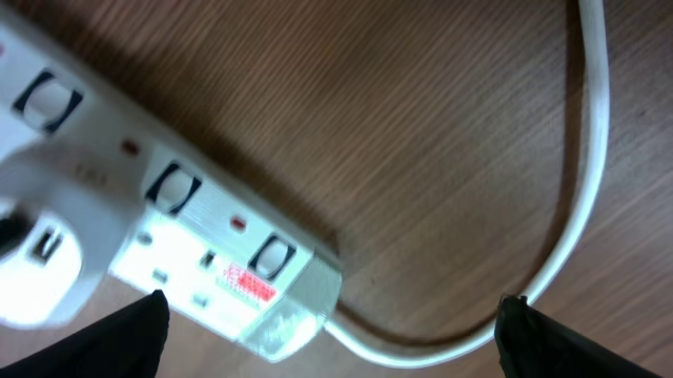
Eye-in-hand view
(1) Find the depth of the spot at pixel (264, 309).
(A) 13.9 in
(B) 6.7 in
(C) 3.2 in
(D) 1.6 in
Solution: B
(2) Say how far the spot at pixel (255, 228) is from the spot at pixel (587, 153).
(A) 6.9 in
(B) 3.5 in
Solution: A
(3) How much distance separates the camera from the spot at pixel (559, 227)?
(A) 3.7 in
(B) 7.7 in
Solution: B
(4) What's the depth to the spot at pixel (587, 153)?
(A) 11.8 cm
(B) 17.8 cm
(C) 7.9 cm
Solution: B
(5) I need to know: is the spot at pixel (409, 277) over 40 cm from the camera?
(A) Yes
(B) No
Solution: B
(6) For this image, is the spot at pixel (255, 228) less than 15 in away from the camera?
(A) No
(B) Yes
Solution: B
